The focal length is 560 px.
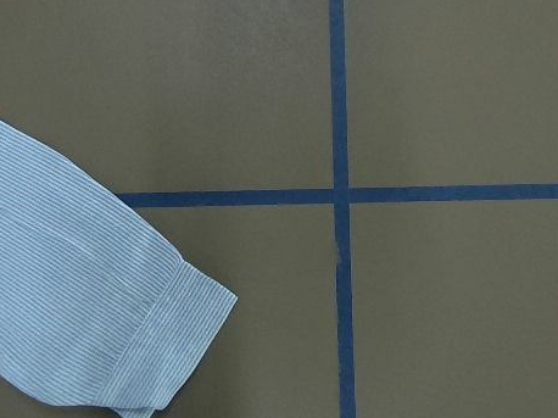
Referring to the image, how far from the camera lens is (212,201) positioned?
37.4 cm

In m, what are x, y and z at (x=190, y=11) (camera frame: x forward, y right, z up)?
(0.386, -0.061, 0.136)

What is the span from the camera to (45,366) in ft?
1.16

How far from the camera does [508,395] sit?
0.36 metres

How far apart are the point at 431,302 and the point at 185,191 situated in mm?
177

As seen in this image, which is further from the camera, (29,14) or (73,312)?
(29,14)

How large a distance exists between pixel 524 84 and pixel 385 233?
0.450ft

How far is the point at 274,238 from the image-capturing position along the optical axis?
372mm

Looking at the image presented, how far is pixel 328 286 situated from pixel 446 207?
3.68 inches

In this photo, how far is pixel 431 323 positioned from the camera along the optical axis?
1.202 feet

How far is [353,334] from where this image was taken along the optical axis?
365 millimetres

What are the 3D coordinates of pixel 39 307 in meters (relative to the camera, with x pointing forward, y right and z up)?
(0.362, -0.156, -0.064)

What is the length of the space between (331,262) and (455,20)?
0.18 m

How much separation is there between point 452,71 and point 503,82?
3.5cm

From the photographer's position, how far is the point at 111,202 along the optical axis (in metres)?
0.37

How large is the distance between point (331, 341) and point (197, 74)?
19.9 cm

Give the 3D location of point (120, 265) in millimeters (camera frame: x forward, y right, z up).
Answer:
(366, -104, -37)

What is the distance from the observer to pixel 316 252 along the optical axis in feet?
1.22

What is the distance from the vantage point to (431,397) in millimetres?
362
